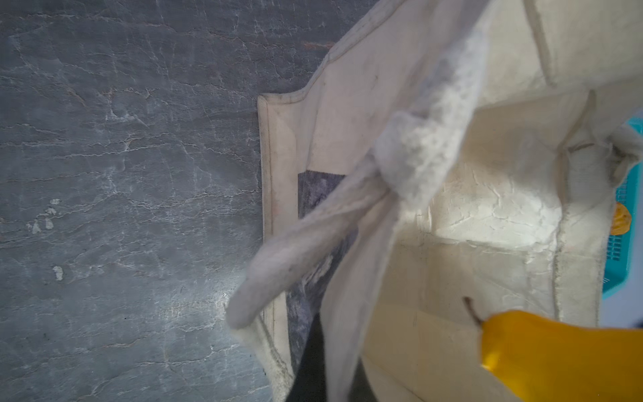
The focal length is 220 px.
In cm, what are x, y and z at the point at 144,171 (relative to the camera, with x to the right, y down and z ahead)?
(-20.1, -2.8, 25.0)

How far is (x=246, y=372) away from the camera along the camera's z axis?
0.312 m

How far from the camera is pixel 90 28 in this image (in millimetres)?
223

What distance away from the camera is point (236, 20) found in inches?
10.62

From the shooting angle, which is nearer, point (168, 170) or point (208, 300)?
point (168, 170)

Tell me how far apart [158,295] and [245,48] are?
0.973ft

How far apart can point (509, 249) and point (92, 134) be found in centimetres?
45.6

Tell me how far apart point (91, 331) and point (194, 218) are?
15.1 centimetres

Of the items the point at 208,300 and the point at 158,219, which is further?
the point at 208,300

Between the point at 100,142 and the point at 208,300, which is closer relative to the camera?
the point at 100,142

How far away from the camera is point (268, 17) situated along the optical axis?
0.282m

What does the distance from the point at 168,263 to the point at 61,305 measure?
0.100 meters

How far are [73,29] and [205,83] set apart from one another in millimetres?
118

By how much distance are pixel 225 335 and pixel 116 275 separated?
5.61 inches

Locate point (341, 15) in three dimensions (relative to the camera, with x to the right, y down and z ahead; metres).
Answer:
(0.023, -0.241, 0.317)

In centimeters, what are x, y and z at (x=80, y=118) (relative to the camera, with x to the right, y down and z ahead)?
(-24.6, -7.5, 22.6)

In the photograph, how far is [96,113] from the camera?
0.231 m

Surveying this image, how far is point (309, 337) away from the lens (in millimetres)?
73

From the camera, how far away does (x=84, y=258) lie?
23.8 cm

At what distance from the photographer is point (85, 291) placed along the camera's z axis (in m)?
0.241

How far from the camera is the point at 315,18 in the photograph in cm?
30.5
